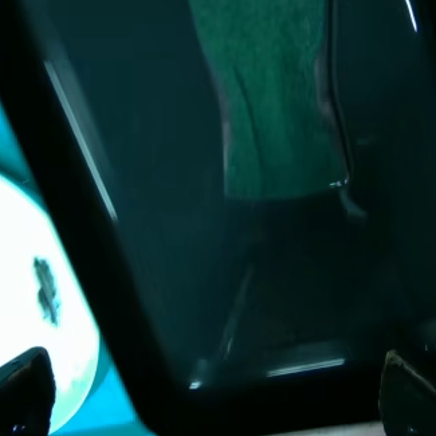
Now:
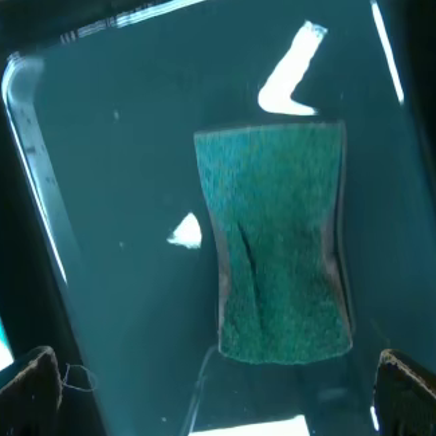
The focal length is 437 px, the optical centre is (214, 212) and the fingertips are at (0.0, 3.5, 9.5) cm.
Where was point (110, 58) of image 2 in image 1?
out of view
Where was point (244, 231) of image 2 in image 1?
[240, 74]
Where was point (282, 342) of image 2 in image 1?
[281, 178]
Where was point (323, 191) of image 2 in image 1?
[312, 25]
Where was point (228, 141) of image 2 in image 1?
out of view
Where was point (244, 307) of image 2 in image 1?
[245, 149]
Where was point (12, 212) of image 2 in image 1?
[40, 103]
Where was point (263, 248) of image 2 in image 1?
[257, 88]
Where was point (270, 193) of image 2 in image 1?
[259, 31]
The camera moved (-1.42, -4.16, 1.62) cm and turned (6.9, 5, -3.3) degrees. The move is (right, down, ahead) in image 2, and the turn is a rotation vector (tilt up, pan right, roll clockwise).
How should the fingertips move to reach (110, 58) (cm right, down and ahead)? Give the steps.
Match in image 1: out of view, so can't triangulate
Estimated depth ≈ 19.0 cm
Right of the camera = (x - centre x) · depth / focal length = (110 - 214) · 19.0 / 437 = -4.5 cm
Down from the camera = (y - centre y) · depth / focal length = (58 - 212) · 19.0 / 437 = -6.7 cm
Offset = (right, down, depth) - fingertips = (-4.5, -6.7, 19.0) - (0.0, 3.5, 9.5) = (-4.5, -10.2, 9.5) cm
If I closed now, would that point be between the fingertips? no
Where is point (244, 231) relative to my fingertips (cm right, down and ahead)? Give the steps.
Match in image 1: (240, 74)
Lens distortion: small
With the camera's turn undone = (240, 74) rotated by (-6.9, -5, 3.3) degrees = (208, 131)
Shift in y = 131 - 231 = -100 px
Pixels from centre = 131 - 212 = -81 px
Depth = (focal length · move down - pixels from centre · move ahead) / shift = (437 · (-4.16) - (-81) · 1.62) / (-100) = (-1817.92 - (-131.22)) / (-100) = -1686.7 / (-100) = 16.9 cm
Right of the camera = (x - centre x) · depth / focal length = (244 - 214) · 16.9 / 437 = 1.2 cm
Down from the camera = (y - centre y) · depth / focal length = (231 - 212) · 16.9 / 437 = 0.7 cm
Offset = (right, down, depth) - fingertips = (1.2, 0.7, 16.9) - (0.0, 3.5, 9.5) = (1.2, -2.8, 7.4) cm
If I closed now, would that point be between the fingertips? no
